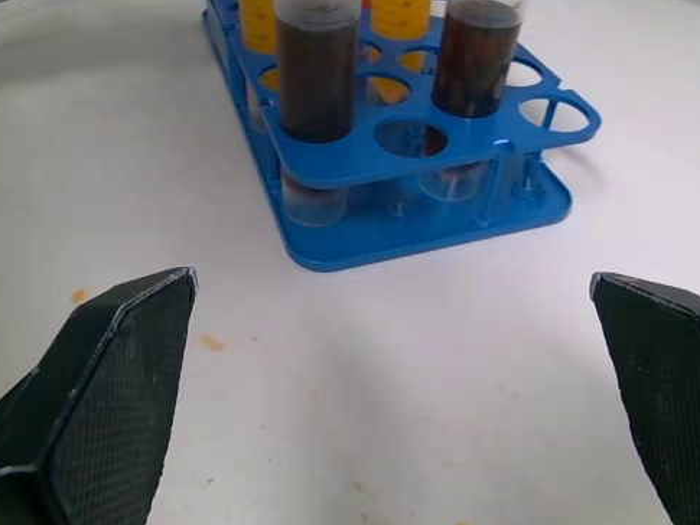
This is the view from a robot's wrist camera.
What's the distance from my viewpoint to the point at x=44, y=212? 24.1 centimeters
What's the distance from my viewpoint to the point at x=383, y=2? 25.5 centimeters
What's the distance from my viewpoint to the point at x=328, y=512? 16.0 centimeters
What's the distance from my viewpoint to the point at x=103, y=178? 25.8 centimeters
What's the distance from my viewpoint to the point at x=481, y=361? 19.7 centimeters
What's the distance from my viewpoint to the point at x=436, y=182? 22.7 centimeters
